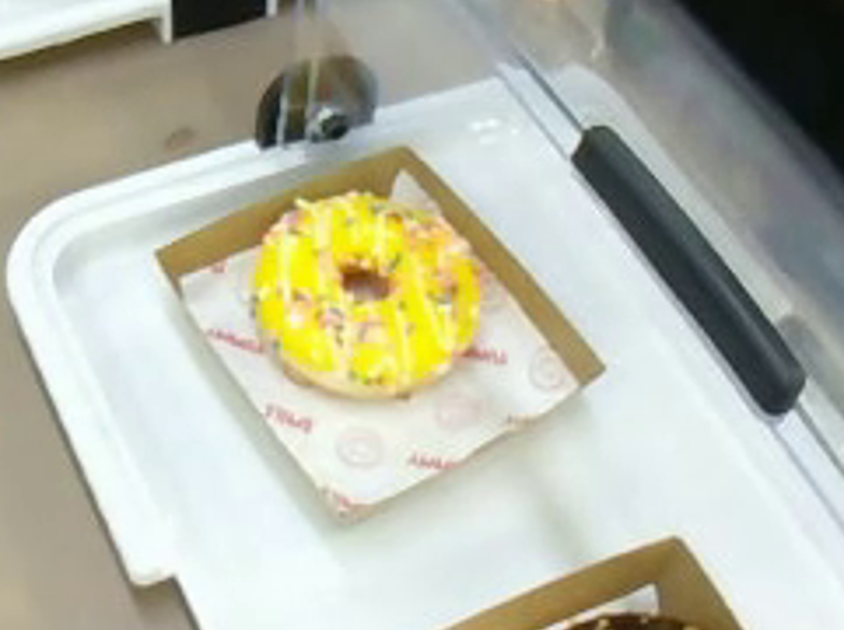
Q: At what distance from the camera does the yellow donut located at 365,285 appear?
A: The camera is 51.1 cm from the yellow donut located at 365,285.
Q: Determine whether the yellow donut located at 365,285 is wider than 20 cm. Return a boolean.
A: False
